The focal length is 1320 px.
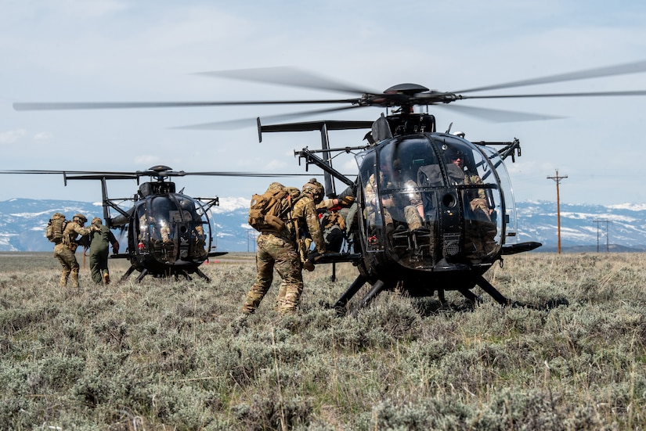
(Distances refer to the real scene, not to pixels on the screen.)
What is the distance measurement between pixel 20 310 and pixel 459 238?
8.50 m

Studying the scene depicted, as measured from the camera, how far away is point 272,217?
1836 centimetres

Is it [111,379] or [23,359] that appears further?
[23,359]

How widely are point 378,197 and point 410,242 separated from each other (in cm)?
75

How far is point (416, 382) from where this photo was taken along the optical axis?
34.1 feet

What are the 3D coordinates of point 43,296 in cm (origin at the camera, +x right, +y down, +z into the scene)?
(-613, 179, 2891)

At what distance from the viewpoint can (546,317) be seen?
15836mm

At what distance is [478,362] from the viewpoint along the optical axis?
1120cm

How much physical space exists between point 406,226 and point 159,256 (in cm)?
1843

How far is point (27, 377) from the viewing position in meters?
11.7

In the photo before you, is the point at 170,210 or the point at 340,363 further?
the point at 170,210

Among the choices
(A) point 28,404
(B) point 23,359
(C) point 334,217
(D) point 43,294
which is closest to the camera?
(A) point 28,404

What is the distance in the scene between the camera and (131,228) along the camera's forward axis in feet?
117

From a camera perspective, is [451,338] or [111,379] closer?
[111,379]

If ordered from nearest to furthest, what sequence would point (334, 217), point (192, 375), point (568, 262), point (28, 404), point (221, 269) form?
point (28, 404) < point (192, 375) < point (334, 217) < point (568, 262) < point (221, 269)

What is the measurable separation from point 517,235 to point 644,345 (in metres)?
4.11

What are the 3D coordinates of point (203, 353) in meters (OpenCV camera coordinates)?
(-1.19, 1.37, 13.09)

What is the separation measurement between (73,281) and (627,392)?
2750cm

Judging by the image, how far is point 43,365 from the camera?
12.2 metres

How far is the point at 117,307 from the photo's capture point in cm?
2317

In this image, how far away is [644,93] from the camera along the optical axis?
13.7 metres

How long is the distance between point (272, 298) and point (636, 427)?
15564 millimetres

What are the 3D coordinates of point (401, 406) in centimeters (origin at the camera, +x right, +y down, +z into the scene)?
(52, 126, 869)
